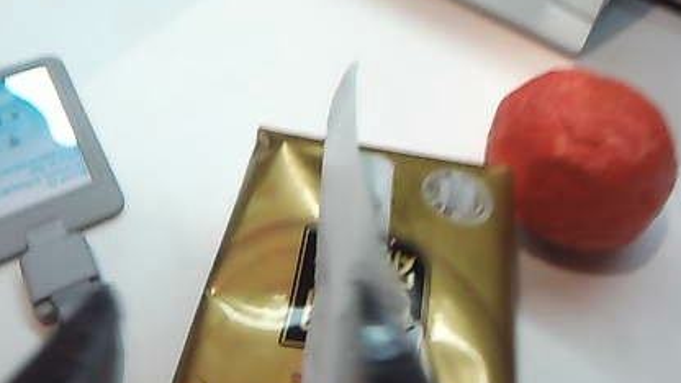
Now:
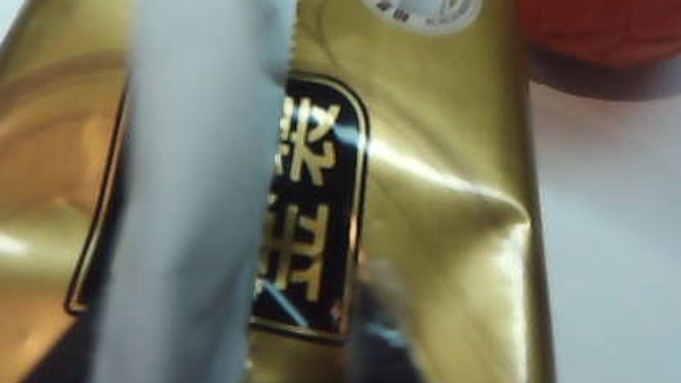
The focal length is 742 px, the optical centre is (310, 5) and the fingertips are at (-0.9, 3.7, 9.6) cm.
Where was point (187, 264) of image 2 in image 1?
[348, 316]
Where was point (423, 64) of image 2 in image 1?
[458, 240]
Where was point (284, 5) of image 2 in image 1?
[384, 200]
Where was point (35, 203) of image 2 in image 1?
[262, 294]
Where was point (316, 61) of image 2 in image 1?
[403, 232]
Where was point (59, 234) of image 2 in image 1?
[275, 309]
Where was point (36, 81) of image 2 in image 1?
[259, 232]
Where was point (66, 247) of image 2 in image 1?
[278, 315]
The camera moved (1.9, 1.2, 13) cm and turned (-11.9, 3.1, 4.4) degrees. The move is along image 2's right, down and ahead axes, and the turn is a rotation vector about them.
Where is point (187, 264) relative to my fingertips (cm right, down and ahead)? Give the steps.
Match in image 1: (348, 316)
Lens distortion: small
Without the rotation = (348, 316) rotated by (11.9, -3.1, -4.4) degrees = (323, 145)
Disparity in x = 323 − 187 = 136 px
Pixels from centre = 323 − 310 = 13 px
Depth = (focal length × move right − pixels from centre × move ahead) ÷ disparity = (742 × 1.9 − 13 × 13) ÷ 136 = (1409.8 − 169) ÷ 136 = 1240.8 ÷ 136 = 9.1 cm
Right of the camera = (x − centre x) × depth ÷ focal length = (187 − 310) × 9.1 ÷ 742 = -1.5 cm
Down from the camera = (y − centre y) × depth ÷ focal length = (264 − 5) × 9.1 ÷ 742 = 3.2 cm
Offset = (right, down, depth) − fingertips = (-1.5, 3.2, 9.1) − (-0.9, 3.7, 9.6) = (-0.6, -0.5, -0.5) cm
Between the fingers? yes
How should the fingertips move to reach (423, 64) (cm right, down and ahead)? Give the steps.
Match in image 1: (458, 240)
Lens distortion: small
Without the rotation = (458, 240) rotated by (11.9, -3.1, -4.4) degrees = (422, 68)
Disparity in y = 68 − 64 = 4 px, too small to triangulate
Depth ≈ 13.0 cm
Right of the camera = (x − centre x) × depth ÷ focal length = (423 − 310) × 13.0 ÷ 742 = 2.0 cm
Down from the camera = (y − centre y) × depth ÷ focal length = (64 − 5) × 13.0 ÷ 742 = 1.0 cm
Offset = (right, down, depth) − fingertips = (2.0, 1.0, 13.0) − (-0.9, 3.7, 9.6) = (2.9, -2.7, 3.4) cm
Between the fingers? no
